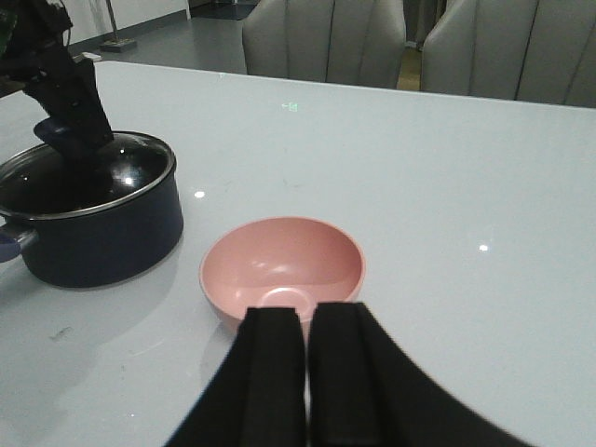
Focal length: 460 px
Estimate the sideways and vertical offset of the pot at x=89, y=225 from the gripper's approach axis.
Left by 18.0 centimeters; down by 7.8 centimeters.
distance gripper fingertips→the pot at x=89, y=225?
Approx. 33.0 centimeters.
